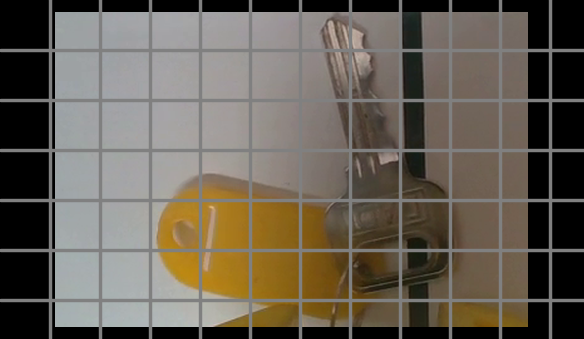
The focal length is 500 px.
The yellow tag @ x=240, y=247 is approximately 2 centimetres in width.
